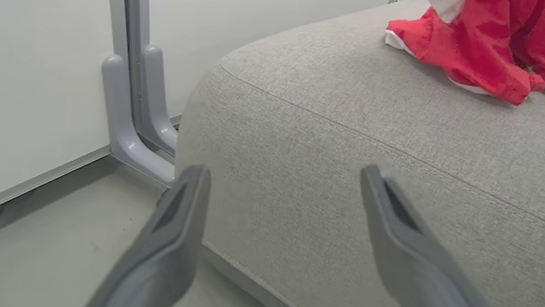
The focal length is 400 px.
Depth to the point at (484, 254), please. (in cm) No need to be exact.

Estimated at 29 centimeters.

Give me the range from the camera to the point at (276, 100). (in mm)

It's roughly 393 millimeters from the lens.

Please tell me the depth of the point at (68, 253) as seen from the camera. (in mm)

Close to 626 millimeters.

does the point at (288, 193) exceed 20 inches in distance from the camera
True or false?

False

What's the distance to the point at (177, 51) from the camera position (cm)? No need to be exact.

Roughly 77 centimeters.

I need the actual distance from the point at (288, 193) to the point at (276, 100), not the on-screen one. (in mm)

91 millimeters

